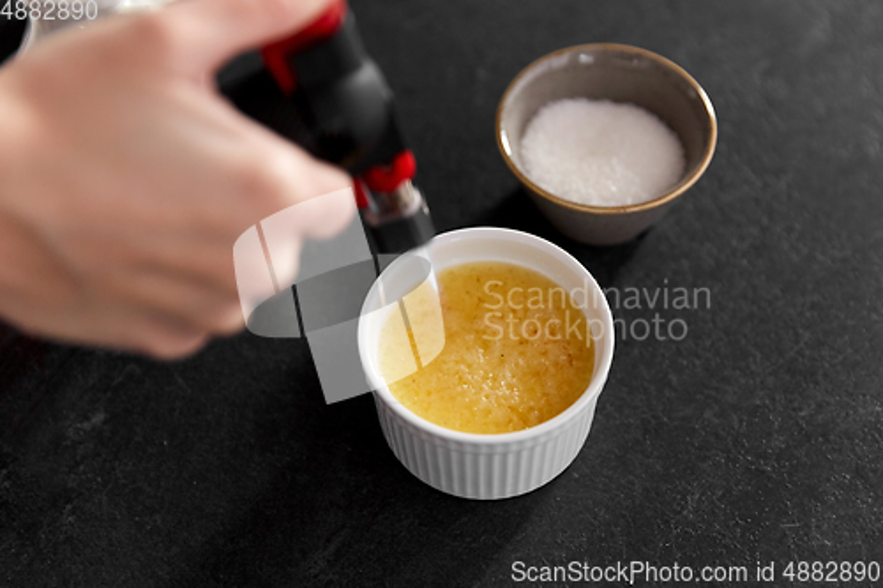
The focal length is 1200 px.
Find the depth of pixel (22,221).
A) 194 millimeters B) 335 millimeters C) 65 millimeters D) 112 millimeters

B

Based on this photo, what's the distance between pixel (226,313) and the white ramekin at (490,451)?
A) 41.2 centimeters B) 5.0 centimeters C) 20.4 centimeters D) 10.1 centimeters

D

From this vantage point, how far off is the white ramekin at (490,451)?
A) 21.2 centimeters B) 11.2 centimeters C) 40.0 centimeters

C

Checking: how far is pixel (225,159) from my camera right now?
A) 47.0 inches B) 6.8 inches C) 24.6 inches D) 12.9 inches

D

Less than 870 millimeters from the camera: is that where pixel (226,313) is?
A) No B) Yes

B

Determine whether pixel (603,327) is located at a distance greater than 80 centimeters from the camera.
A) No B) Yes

A

